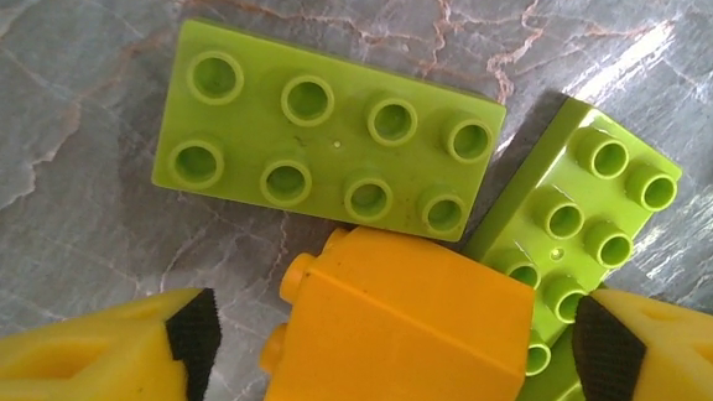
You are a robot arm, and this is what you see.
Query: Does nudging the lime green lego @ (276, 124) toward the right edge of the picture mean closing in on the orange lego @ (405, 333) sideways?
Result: yes
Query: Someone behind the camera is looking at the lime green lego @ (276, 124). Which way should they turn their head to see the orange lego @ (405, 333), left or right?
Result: right
